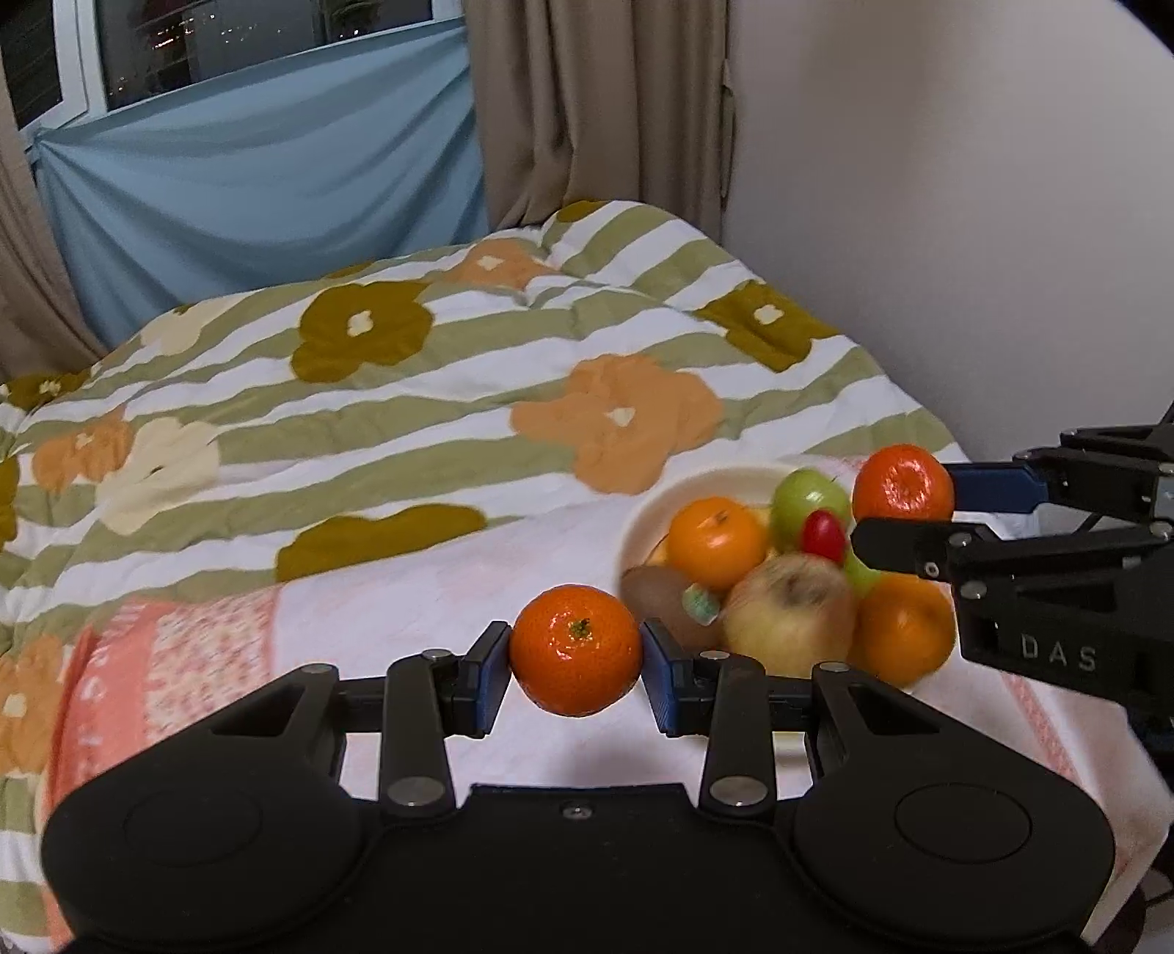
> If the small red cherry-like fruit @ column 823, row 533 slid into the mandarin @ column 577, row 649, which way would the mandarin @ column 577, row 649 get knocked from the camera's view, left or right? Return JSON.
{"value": "left"}
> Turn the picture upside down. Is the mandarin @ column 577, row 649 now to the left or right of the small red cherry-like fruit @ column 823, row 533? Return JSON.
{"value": "right"}
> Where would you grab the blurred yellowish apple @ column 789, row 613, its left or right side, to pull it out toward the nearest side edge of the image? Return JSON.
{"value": "right"}
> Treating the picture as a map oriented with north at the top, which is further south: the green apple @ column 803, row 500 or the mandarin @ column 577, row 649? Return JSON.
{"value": "the mandarin"}
